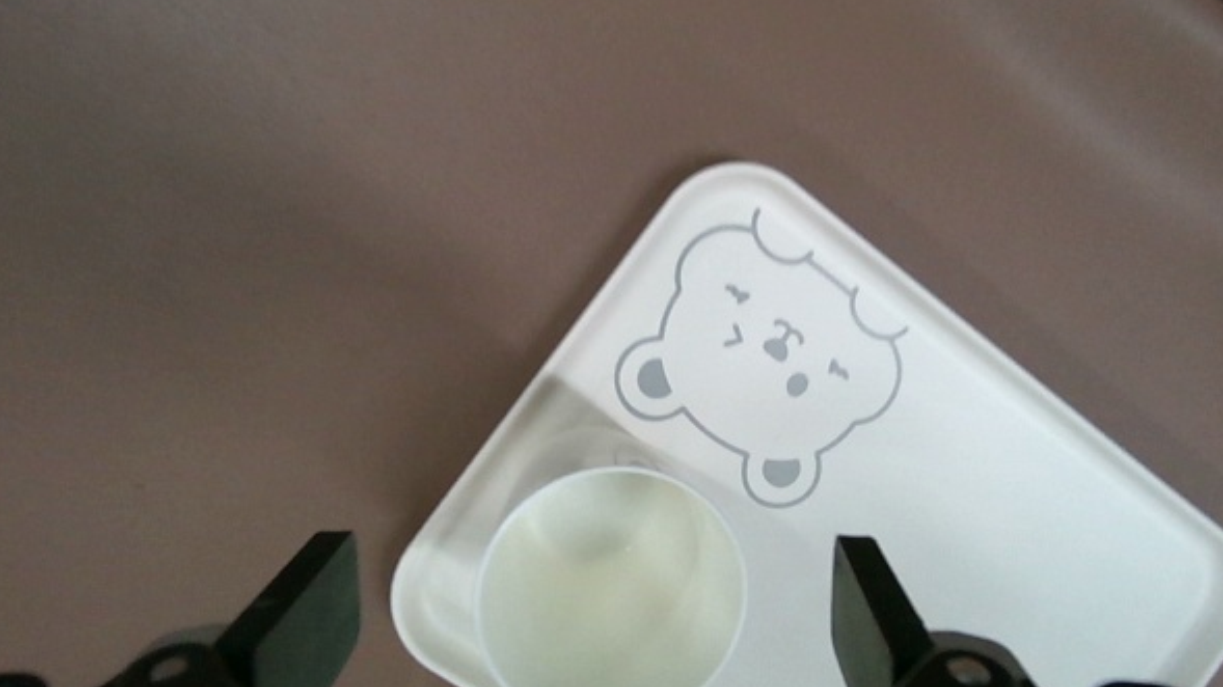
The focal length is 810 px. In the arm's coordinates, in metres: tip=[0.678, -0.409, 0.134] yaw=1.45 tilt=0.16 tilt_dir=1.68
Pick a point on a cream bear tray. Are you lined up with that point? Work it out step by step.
Cream bear tray: pixel (1016, 474)
Spot straight below the gripper: (561, 426)
Gap right in the picture ~ 0.183 m
Gap up in the picture ~ -0.030 m
Picture right, in the arm's axes = (cos(yaw), sin(yaw)) = (cos(1.45), sin(1.45)) = (0.121, 0.993)
Picture up, in the arm's axes = (-sin(yaw), cos(yaw)) = (-0.993, 0.121)
Move = gap right * picture right + gap up * picture up = 0.183 * (0.121, 0.993) + (-0.030) * (-0.993, 0.121) = (0.052, 0.178) m
New position = tip + move = (0.678, -0.409) + (0.052, 0.178) = (0.730, -0.231) m
Distance to move = sqrt(0.052**2 + 0.178**2) = 0.185 m
Lined up (within 0.02 m)? 0.185 >= 0.02, so no
